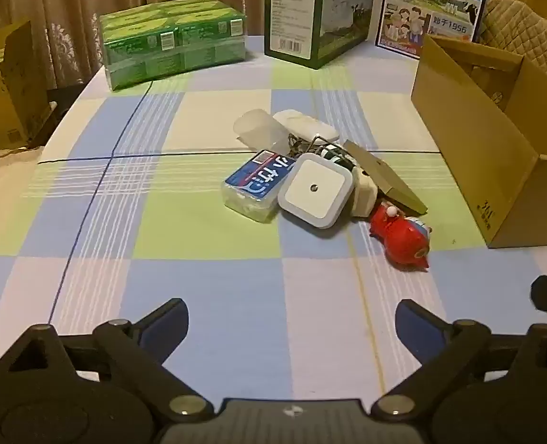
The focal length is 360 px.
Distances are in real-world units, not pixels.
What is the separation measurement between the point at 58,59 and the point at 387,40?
1.548 m

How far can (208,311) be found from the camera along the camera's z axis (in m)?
0.297

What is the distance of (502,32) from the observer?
67.6cm

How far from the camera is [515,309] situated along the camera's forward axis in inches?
11.43

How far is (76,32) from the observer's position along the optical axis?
52.64 inches

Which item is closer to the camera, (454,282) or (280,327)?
(280,327)

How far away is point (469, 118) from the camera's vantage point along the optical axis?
0.371 meters

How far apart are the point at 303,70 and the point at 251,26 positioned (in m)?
0.968

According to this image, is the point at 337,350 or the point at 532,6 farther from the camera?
the point at 532,6

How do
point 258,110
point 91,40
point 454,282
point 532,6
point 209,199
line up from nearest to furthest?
point 454,282 < point 209,199 < point 258,110 < point 532,6 < point 91,40

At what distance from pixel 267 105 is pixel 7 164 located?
88.9cm

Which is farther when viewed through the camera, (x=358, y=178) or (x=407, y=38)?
(x=407, y=38)

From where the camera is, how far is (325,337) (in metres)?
0.282

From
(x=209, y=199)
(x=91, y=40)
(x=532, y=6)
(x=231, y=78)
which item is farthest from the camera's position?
(x=91, y=40)

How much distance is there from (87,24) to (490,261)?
178.3cm

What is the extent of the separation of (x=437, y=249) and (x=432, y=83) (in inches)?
10.89

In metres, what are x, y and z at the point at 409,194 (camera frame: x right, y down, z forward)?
(0.146, -0.030, 0.364)

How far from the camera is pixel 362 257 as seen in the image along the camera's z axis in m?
0.339

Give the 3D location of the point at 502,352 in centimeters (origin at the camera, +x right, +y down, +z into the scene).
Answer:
(6.1, 3.6, 7.6)

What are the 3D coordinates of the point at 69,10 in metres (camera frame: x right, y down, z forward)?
(-0.973, -0.979, 1.248)

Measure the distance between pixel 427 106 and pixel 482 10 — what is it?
1.037ft

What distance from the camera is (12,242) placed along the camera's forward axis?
335mm

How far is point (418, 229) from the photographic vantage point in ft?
1.004
